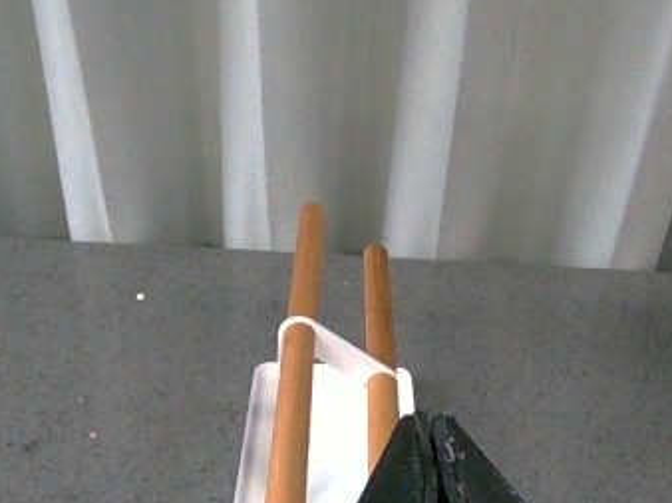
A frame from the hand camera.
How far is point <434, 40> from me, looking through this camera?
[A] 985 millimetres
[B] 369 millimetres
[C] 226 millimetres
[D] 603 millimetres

D

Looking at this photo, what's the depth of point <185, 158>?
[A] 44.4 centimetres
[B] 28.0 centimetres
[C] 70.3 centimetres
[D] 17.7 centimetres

C

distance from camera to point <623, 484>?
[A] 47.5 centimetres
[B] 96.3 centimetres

A

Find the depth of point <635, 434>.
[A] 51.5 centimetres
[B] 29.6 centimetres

A

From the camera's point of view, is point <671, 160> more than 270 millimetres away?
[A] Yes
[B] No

A

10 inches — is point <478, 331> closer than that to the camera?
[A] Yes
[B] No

B

